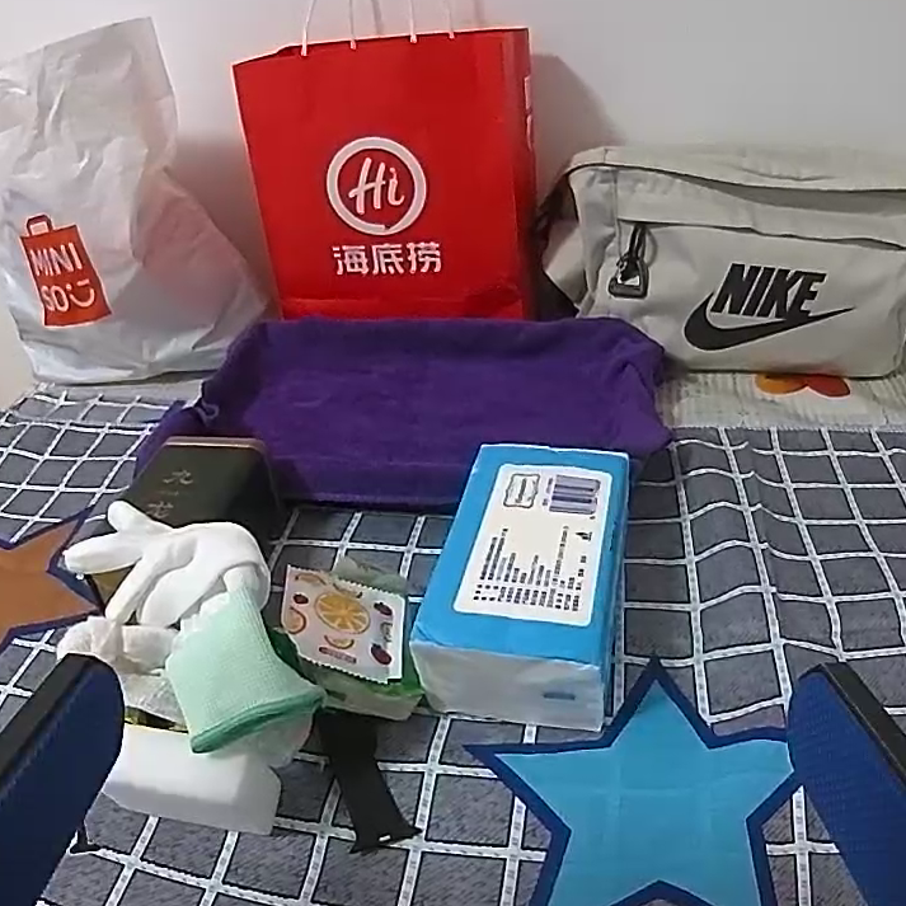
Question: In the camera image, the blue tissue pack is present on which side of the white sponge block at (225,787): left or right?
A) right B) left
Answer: A)

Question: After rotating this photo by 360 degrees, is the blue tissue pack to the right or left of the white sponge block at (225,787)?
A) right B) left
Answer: A)

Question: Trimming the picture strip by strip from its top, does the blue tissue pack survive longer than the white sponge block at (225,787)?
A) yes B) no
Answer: B)

